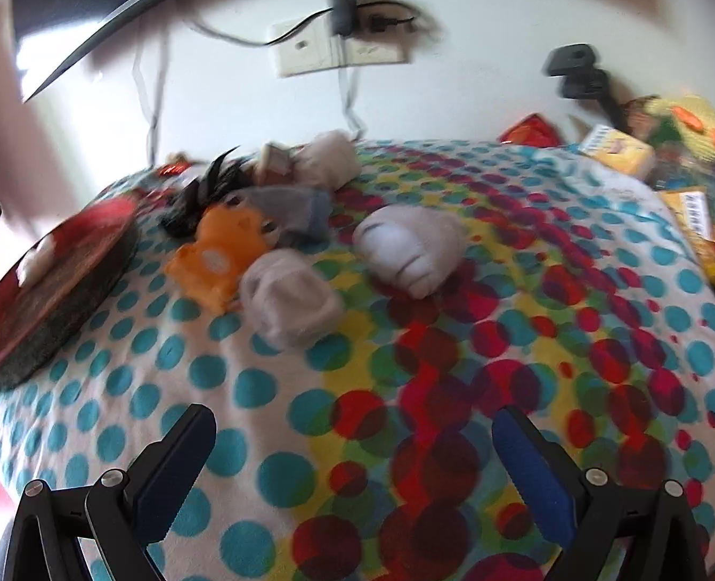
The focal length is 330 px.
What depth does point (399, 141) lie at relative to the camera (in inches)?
16.65

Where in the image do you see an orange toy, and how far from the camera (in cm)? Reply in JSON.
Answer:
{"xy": [219, 251], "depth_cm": 18.3}

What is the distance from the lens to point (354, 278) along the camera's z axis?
20.6cm

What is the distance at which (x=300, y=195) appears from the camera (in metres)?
0.243

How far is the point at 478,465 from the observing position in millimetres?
110

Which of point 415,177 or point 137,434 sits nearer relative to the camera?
point 137,434

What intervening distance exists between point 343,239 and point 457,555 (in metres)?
0.212

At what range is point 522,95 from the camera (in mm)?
351

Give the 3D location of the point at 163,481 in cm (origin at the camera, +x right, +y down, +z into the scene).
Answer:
(-5.2, 5.0, 6.5)

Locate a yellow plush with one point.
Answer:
[696,121]

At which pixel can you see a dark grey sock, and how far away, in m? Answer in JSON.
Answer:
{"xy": [291, 212], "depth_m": 0.234}

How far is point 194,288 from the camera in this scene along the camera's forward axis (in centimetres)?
18.2

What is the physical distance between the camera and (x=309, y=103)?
1.360ft

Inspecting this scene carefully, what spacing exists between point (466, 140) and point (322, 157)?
0.240 meters

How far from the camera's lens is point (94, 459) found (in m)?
0.120

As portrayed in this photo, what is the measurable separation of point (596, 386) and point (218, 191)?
28.1 cm

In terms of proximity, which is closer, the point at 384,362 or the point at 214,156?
the point at 384,362

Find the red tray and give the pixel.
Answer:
(8, 318)

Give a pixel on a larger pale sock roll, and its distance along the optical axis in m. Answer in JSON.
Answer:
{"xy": [411, 247], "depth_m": 0.162}

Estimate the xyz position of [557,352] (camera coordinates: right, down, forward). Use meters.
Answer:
(0.101, 0.030, 0.142)

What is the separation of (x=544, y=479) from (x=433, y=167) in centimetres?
33.3

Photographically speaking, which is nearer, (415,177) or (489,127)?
(415,177)
